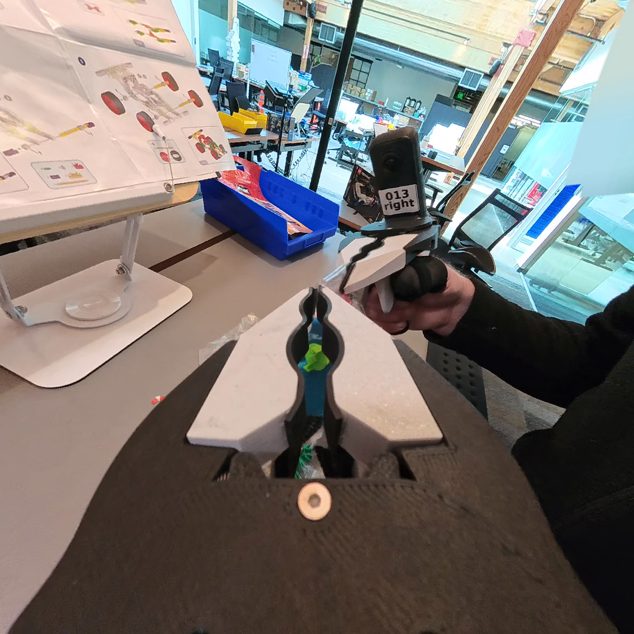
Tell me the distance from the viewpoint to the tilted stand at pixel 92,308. About 370 millimeters from the camera.
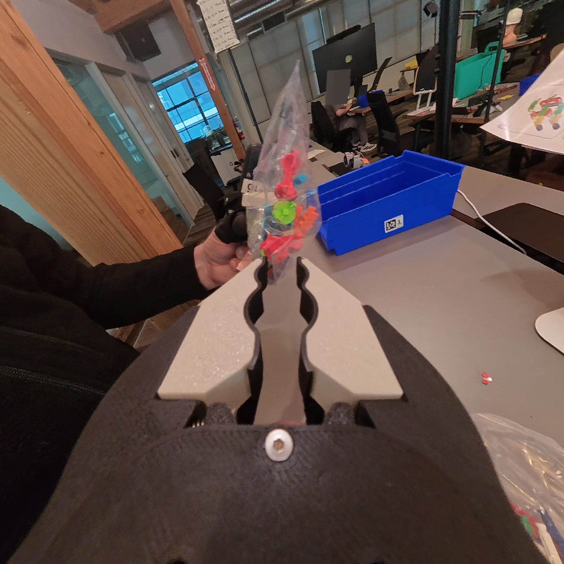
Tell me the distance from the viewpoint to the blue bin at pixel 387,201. About 473 millimeters from the camera.
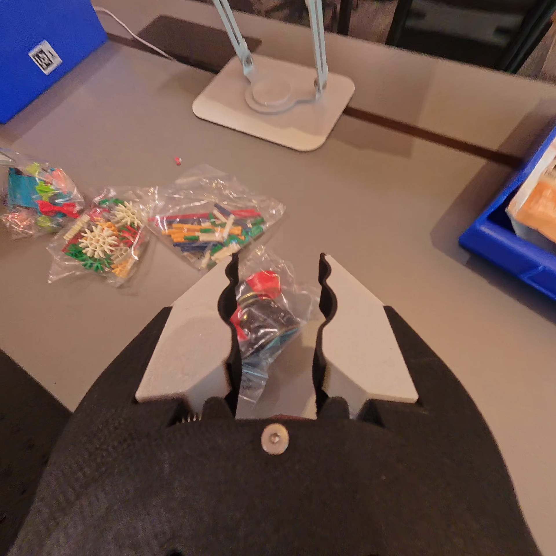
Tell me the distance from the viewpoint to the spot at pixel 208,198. About 310 millimeters from the camera.
